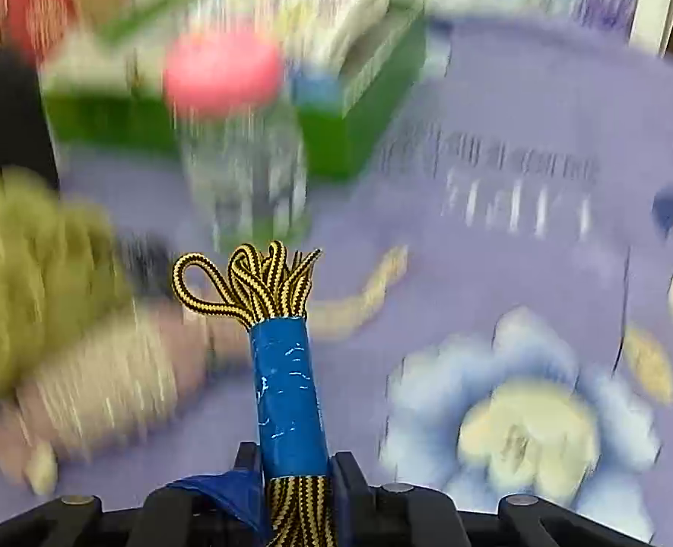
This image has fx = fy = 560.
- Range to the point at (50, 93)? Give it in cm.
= 40.1
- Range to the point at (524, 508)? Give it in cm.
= 8.4
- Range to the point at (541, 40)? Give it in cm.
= 50.8
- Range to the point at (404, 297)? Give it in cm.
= 30.0
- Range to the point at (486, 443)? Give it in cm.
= 22.9
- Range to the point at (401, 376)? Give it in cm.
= 26.1
